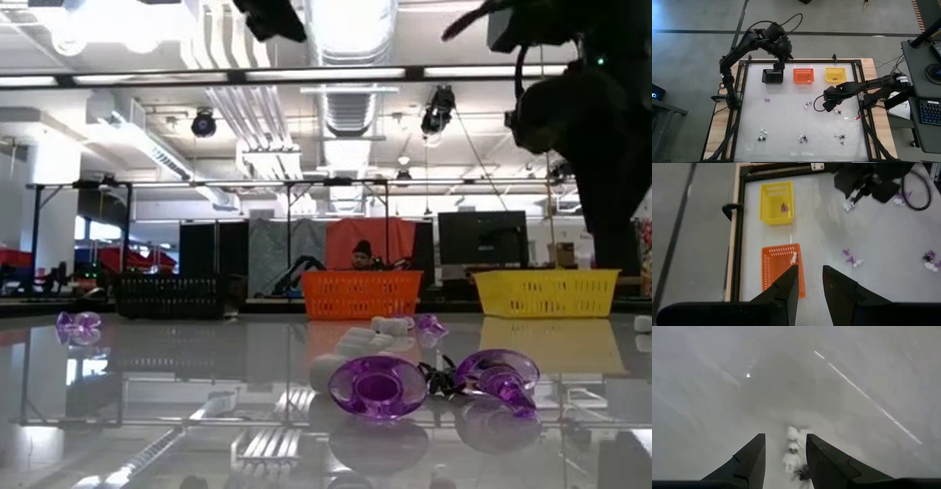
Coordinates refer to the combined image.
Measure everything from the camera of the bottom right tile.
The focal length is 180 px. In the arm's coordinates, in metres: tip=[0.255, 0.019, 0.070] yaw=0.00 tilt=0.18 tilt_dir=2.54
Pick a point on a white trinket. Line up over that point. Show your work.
White trinket: at (791, 450)
Going straight down, the gripper lands at: (795, 412)
Error right in the picture ≈ -0.002 m
Error up in the picture ≈ -0.041 m
Picture right, in the arm's axes = (cos(yaw), sin(yaw)) = (cos(0.00), sin(0.00)) = (1.000, 0.000)
Picture up, in the arm's axes = (-sin(yaw), cos(yaw)) = (0.000, 1.000)
Move = error right · picture right + error up · picture up = -0.002 · (1.000, 0.000) + (-0.041) · (0.000, 1.000) = (-0.002, -0.041) m
New position = tip + move = (0.255, 0.019) + (-0.002, -0.041) = (0.253, -0.022) m
Distance to move = √((-0.002)² + (-0.041)²) = 0.041 m
Already lined up (within 0.02 m)? 0.041 ≥ 0.02, so no
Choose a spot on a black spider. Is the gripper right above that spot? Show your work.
Black spider: at (802, 474)
Going straight down, the gripper lands at: (795, 412)
Error right in the picture ≈ 0.011 m
Error up in the picture ≈ -0.069 m
Picture right, in the arm's axes = (cos(yaw), sin(yaw)) = (cos(0.00), sin(0.00)) = (1.000, 0.000)
Picture up, in the arm's axes = (-sin(yaw), cos(yaw)) = (0.000, 1.000)
Move = error right · picture right + error up · picture up = 0.011 · (1.000, 0.000) + (-0.069) · (0.000, 1.000) = (0.011, -0.069) m
New position = tip + move = (0.255, 0.019) + (0.011, -0.069) = (0.266, -0.050) m
Distance to move = √(0.011² + (-0.069)²) = 0.070 m
Lined up (within 0.02 m)? 0.070 ≥ 0.02, so no
